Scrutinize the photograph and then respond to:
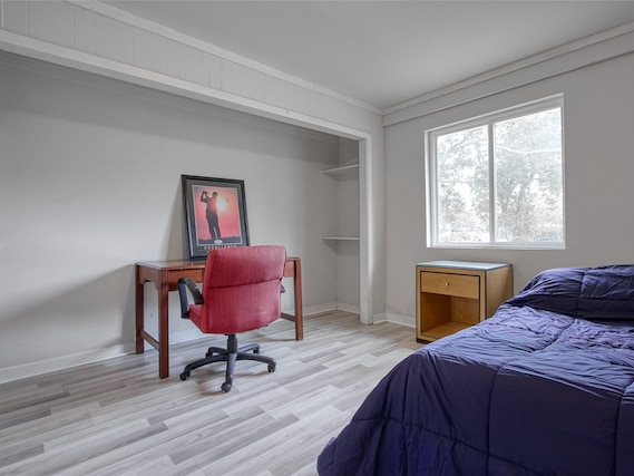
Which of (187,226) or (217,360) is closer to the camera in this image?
(217,360)

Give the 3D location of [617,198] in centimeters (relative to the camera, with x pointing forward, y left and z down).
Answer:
(257, -220, -29)

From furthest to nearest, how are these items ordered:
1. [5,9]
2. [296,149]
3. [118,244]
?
[296,149] > [118,244] > [5,9]

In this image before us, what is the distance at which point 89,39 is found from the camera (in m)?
2.21

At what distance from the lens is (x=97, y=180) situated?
9.75ft

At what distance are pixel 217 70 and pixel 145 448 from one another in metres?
2.59

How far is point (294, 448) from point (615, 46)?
3.42 m

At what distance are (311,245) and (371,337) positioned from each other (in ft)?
4.75

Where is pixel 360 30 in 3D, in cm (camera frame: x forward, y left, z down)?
(257, -32, -151)

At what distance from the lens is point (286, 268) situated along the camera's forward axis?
3.40 m

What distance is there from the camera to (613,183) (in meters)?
2.59

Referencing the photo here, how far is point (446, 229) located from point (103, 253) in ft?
10.8

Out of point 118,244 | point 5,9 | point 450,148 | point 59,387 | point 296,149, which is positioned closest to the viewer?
point 5,9

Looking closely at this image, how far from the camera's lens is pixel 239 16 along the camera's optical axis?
239cm

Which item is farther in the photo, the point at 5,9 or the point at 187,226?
the point at 187,226

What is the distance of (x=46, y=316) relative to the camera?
2740 millimetres

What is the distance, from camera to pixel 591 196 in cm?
269

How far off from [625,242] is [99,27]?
387 cm

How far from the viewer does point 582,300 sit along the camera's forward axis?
6.49 feet

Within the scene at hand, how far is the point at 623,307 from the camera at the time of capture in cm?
186

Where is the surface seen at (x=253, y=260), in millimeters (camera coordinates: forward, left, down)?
(2412, 431, 151)

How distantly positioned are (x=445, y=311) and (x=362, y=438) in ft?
8.24

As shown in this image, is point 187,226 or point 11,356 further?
point 187,226
